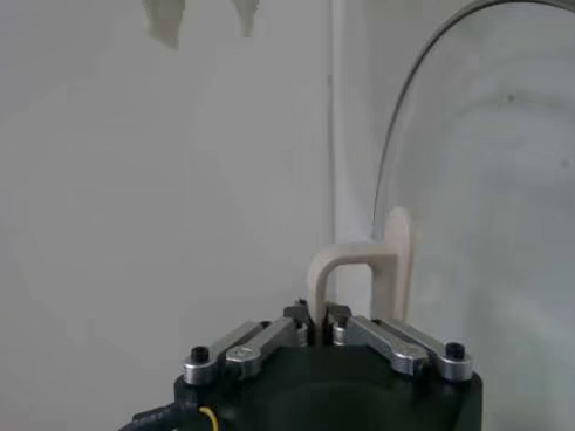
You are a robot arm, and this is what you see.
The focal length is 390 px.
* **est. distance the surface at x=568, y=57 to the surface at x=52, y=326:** 29.3 inches
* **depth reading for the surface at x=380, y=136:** 14.9 inches
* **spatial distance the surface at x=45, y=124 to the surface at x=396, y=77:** 19.6 inches
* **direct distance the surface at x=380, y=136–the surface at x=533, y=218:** 8.6 inches
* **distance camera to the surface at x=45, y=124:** 21.9 inches
